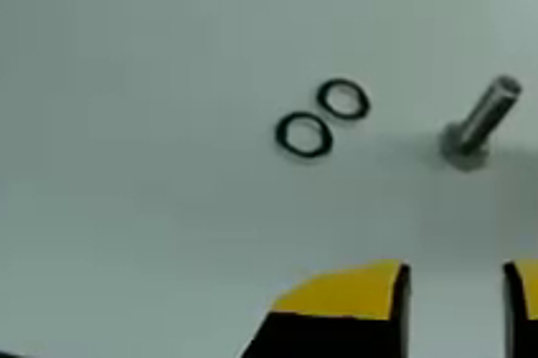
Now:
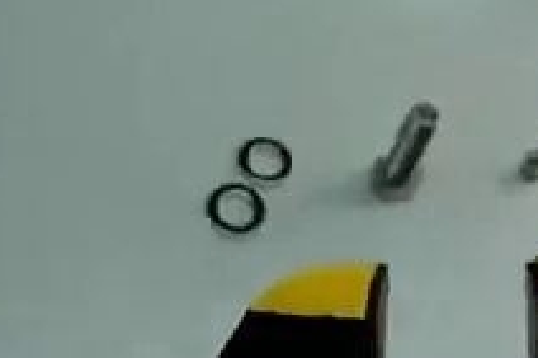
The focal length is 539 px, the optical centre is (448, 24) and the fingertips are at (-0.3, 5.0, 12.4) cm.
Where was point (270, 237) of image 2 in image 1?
[333, 168]
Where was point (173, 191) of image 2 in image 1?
[247, 107]
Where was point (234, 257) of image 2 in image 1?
[294, 178]
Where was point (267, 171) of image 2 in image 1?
[344, 109]
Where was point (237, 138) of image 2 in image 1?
[318, 76]
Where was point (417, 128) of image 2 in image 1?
[497, 98]
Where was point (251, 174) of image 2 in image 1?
[327, 109]
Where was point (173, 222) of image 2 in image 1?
[240, 133]
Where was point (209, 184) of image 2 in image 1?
[282, 108]
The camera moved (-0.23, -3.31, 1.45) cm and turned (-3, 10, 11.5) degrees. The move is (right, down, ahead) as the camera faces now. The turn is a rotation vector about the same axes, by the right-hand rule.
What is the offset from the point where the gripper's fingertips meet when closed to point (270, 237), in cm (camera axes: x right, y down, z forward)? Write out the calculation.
In image 1: (333, 168)
Lens distortion: too large to triangulate
Depth by eye ≈ 27.6 cm
Right of the camera ≈ -10.1 cm
Down from the camera ≈ 12.0 cm
From the fingertips = (right, down, depth) - fingertips = (-10.1, 12.0, 27.6) - (-0.3, 5.0, 12.4) = (-9.8, 7.0, 15.2) cm
Between the fingers? no
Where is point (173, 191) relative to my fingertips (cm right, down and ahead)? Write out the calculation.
In image 1: (247, 107)
Lens distortion: too large to triangulate
Depth by eye ≈ 27.2 cm
Right of the camera ≈ -15.9 cm
Down from the camera ≈ 9.7 cm
From the fingertips = (right, down, depth) - fingertips = (-15.9, 9.7, 27.2) - (-0.3, 5.0, 12.4) = (-15.6, 4.7, 14.8) cm
Between the fingers? no
